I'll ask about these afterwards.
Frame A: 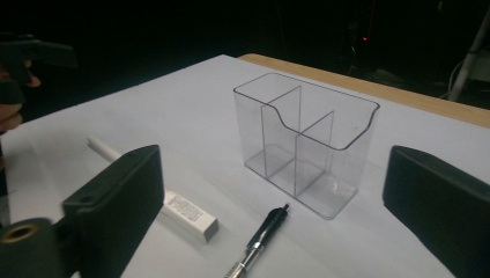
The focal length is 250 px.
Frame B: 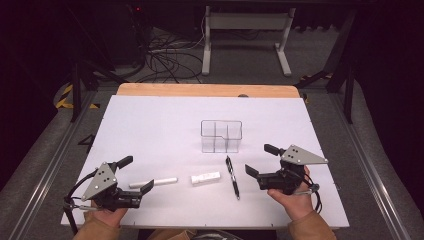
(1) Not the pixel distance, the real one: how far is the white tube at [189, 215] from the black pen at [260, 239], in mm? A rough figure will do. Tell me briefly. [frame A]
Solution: roughly 68 mm
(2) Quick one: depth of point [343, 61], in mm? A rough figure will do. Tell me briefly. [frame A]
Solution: Point [343, 61] sits about 1998 mm away.
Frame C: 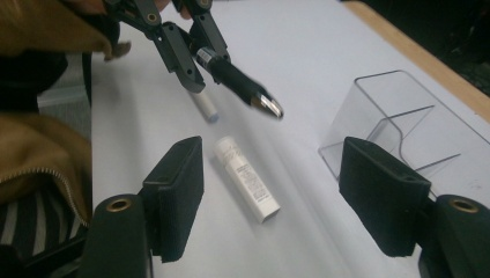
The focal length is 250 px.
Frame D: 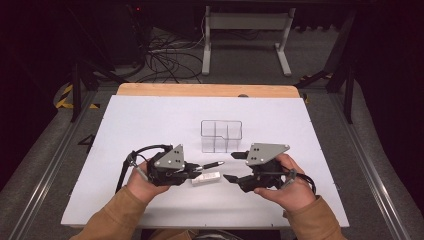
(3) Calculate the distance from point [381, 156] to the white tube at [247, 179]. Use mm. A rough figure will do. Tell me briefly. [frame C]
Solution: The distance is about 163 mm.
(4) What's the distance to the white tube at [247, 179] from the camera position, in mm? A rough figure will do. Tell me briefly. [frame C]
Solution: Approximately 234 mm.
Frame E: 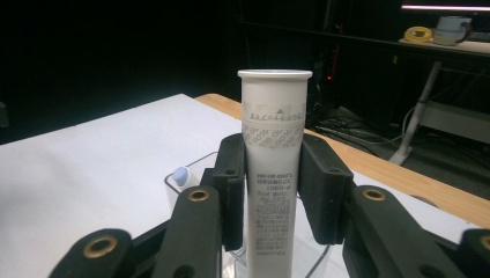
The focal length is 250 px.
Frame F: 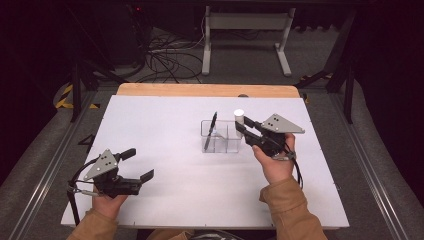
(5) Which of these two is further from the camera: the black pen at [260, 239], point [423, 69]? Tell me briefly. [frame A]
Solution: Point [423, 69] is further away.
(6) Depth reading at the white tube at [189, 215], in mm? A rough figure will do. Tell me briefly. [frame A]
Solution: Around 233 mm.
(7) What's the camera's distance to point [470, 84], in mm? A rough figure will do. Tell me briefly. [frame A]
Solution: Close to 1454 mm.
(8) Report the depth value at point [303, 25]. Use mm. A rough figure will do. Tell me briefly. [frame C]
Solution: 477 mm from the camera.
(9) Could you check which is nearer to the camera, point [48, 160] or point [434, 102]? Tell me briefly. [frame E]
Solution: Point [48, 160] is nearer.
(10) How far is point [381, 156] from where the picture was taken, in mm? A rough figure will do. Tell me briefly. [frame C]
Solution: 80 mm, roughly.
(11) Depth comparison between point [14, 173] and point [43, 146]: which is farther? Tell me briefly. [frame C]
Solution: It would be point [43, 146].
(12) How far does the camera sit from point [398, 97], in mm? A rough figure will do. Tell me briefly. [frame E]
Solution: 1607 mm.
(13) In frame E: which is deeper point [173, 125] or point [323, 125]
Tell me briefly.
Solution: Point [323, 125].
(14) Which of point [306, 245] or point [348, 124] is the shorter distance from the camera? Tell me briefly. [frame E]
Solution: Point [306, 245] sits closer.
